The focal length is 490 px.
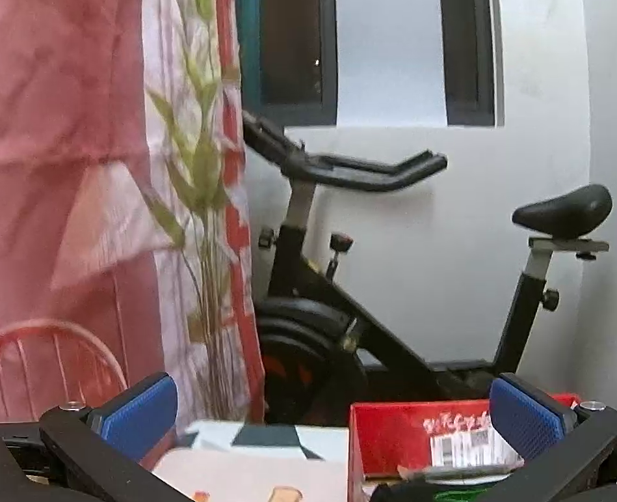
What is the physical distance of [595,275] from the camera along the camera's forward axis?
1.23 metres

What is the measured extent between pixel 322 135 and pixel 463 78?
0.49 metres

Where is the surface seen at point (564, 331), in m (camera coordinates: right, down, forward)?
(0.807, 0.254, 1.370)

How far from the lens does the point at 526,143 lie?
4.218 feet

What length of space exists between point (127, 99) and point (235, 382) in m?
0.61

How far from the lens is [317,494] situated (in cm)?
60.1

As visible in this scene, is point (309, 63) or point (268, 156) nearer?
point (268, 156)

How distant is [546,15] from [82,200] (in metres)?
1.33

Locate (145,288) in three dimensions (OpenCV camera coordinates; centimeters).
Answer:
(-22.6, 5.0, 64.4)

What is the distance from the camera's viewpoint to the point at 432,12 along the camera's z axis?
4.580ft

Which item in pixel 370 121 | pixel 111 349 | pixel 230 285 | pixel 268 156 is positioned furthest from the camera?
pixel 370 121

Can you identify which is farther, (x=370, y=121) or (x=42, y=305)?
(x=370, y=121)

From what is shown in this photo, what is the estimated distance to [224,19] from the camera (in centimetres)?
88.6

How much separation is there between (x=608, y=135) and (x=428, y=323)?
0.77 meters

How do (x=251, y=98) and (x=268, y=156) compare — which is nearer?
(x=268, y=156)

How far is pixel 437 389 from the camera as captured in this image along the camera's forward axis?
1155 millimetres

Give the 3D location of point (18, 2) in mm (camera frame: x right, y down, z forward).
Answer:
(-278, -236, 356)

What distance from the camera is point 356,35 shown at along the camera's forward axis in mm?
1460

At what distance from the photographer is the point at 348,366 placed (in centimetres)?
117.6

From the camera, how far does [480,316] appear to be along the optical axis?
1398 mm

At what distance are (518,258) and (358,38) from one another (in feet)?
2.81

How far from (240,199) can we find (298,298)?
313mm

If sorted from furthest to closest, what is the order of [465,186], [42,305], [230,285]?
[465,186] → [230,285] → [42,305]
